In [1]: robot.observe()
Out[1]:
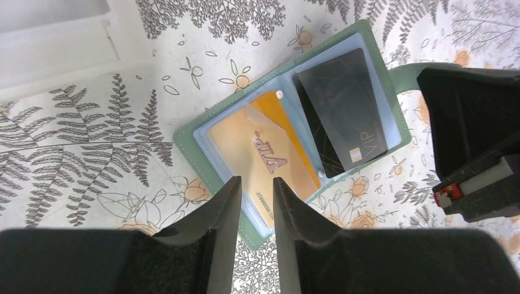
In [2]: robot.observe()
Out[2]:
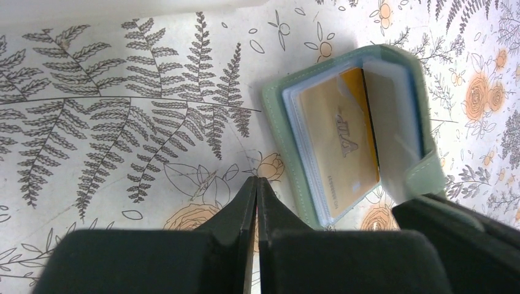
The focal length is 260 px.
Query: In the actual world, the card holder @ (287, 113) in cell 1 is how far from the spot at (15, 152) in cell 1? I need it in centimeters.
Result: 16.1 cm
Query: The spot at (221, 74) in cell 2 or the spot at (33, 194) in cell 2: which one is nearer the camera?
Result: the spot at (33, 194) in cell 2
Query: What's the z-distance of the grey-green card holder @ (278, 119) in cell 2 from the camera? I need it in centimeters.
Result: 14.8 cm
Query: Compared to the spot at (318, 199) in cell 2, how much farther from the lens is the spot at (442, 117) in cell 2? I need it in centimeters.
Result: 7.5 cm
